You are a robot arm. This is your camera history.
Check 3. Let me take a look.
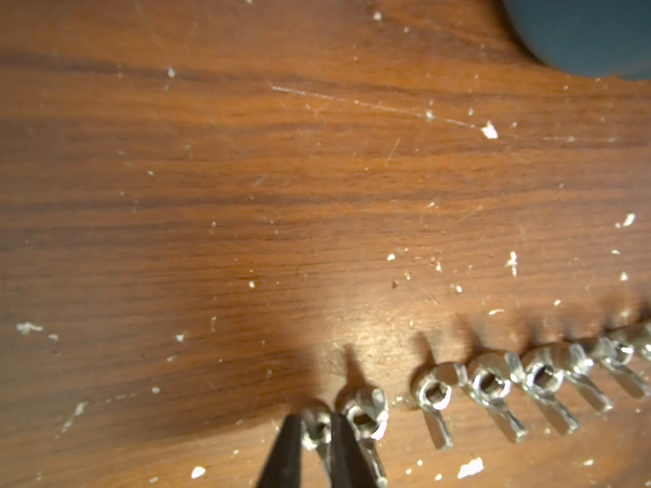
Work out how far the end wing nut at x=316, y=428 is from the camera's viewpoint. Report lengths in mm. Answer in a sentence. It's roughly 102 mm from the lens.
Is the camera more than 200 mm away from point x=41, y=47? No
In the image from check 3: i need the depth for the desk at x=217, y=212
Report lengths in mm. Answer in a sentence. It's roughly 88 mm from the lens.
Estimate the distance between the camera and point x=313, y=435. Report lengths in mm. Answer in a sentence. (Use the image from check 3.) Its depth is about 101 mm.
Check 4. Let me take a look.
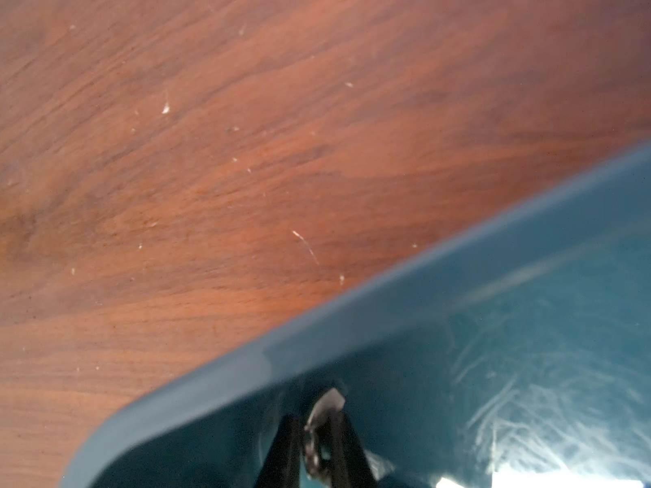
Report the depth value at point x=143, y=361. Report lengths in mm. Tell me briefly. Somewhere near 117 mm.
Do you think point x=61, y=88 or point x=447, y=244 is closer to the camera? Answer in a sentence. That would be point x=447, y=244.
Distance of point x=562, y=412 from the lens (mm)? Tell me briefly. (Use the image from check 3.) Roughly 115 mm from the viewpoint.
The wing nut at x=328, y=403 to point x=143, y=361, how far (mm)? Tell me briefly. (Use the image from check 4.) approx 89 mm
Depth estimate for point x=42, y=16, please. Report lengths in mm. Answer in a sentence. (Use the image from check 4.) I'd say 130 mm.
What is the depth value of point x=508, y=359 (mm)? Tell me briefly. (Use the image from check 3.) Looks like 107 mm.
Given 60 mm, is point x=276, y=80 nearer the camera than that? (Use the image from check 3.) No
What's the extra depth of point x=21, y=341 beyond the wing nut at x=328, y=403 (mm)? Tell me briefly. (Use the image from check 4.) Estimated 50 mm.
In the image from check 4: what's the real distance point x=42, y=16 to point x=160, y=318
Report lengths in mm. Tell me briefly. Approximately 144 mm.
